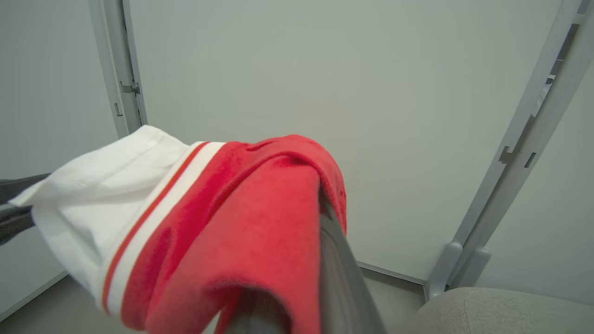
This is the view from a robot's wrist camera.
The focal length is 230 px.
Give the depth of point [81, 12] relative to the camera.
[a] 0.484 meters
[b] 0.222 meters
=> a
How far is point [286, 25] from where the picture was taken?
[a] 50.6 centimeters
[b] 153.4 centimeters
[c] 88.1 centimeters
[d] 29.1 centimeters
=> a
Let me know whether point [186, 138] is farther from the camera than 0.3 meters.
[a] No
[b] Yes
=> b
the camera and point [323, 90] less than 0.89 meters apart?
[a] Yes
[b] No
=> a
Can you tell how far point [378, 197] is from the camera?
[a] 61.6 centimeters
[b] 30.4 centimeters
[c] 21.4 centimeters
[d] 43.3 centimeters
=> a
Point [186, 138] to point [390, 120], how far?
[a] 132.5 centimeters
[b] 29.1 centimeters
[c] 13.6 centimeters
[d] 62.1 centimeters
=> d
